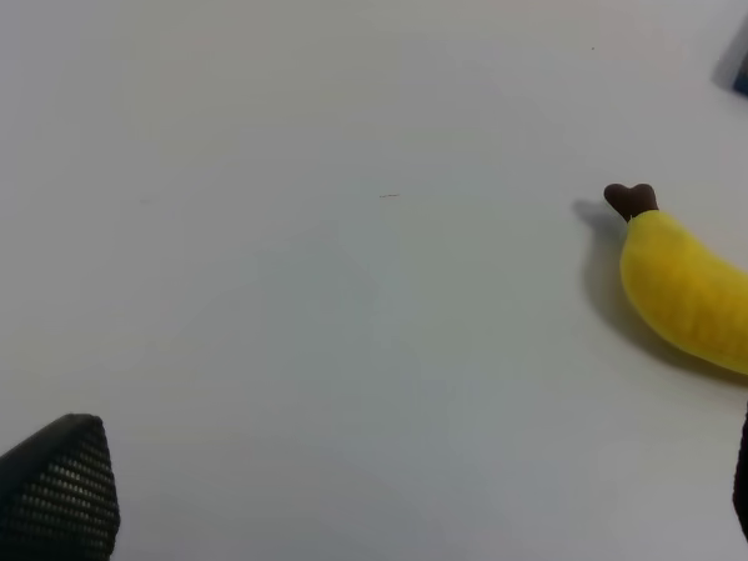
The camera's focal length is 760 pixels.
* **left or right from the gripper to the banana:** Right
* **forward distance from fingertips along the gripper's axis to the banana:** 0.232 m
